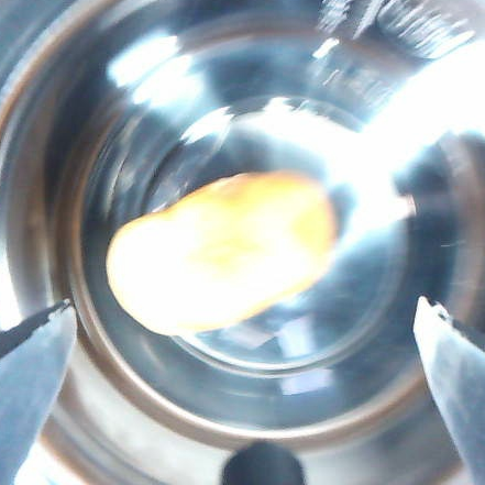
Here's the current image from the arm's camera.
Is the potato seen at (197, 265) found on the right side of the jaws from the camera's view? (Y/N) N
